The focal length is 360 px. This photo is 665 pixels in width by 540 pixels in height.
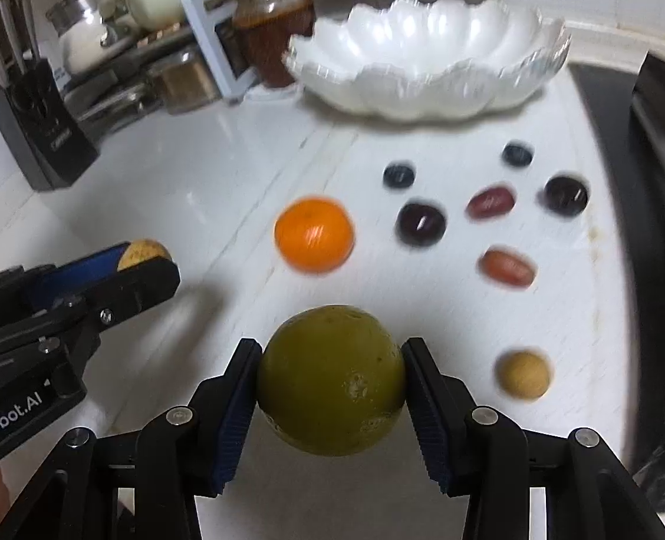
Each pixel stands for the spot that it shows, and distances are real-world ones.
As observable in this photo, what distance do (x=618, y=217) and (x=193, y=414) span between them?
0.246 metres

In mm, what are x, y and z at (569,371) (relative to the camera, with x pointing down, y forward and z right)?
(49, 137, 109)

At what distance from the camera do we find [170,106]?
18.25 inches

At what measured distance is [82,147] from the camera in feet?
1.476

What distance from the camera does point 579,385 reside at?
0.430 feet

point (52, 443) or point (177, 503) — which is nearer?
point (177, 503)

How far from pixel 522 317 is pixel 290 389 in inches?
4.91

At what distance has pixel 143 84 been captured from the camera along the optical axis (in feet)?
1.503

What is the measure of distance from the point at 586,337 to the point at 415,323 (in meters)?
0.088

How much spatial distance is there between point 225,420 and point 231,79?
1.405ft

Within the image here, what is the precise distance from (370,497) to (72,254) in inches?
14.04

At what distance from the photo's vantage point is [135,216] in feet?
1.036

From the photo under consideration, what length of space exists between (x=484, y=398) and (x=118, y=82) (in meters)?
0.808

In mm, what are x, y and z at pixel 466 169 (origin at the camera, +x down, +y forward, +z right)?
(-70, 238, 95)

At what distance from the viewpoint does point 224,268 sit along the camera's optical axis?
236 mm

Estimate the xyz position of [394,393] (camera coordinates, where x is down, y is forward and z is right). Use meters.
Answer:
(0.035, 0.097, 0.017)

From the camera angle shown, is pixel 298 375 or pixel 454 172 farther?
pixel 454 172

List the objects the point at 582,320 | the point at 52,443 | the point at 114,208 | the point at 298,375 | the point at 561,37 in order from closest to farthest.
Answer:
1. the point at 298,375
2. the point at 582,320
3. the point at 52,443
4. the point at 561,37
5. the point at 114,208

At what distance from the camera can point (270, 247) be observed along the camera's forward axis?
23.8 centimetres

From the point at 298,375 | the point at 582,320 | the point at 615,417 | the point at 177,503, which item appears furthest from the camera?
the point at 582,320

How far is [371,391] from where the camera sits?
9.3 centimetres

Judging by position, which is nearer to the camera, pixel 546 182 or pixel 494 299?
pixel 494 299

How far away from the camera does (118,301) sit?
0.365 ft
